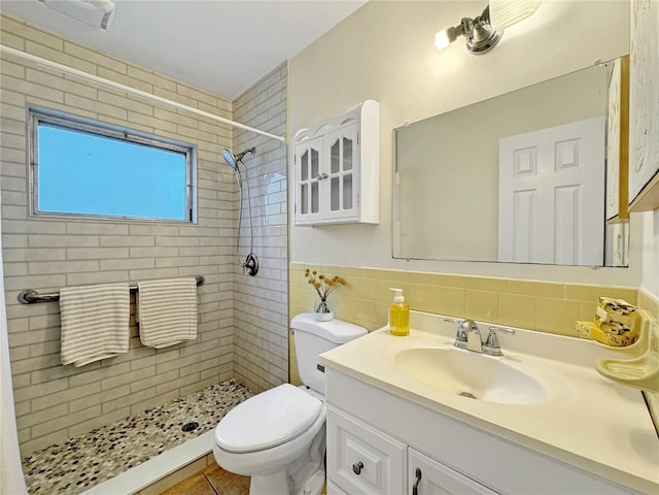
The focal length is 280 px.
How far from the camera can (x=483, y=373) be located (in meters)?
0.92

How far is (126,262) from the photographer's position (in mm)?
1877

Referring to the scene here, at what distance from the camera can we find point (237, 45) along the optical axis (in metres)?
1.74

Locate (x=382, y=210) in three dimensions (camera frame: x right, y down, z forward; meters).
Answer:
(0.26, -0.18, 1.34)

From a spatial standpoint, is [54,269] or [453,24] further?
[54,269]

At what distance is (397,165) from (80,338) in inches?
81.0

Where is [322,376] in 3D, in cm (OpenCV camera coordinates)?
(-3, 65, 139)

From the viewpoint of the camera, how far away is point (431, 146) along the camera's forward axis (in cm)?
118

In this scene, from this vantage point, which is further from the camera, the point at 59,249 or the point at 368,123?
the point at 59,249

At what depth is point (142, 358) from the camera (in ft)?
6.42

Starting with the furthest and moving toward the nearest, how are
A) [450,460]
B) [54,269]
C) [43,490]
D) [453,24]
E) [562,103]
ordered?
[54,269], [43,490], [453,24], [562,103], [450,460]

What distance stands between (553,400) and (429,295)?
1.77ft

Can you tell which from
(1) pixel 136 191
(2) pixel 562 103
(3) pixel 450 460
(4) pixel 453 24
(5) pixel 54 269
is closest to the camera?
(3) pixel 450 460

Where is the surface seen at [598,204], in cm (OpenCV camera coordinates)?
(81, -13, 84)

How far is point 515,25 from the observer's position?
0.96 m

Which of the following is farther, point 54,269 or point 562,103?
point 54,269

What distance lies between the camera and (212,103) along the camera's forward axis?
2.30 meters

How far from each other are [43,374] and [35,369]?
0.05m

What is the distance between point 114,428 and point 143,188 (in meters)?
1.63

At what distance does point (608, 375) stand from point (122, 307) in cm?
226

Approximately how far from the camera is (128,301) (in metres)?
1.82

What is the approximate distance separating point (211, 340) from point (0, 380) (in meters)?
1.26

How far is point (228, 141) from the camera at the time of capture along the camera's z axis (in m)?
2.38
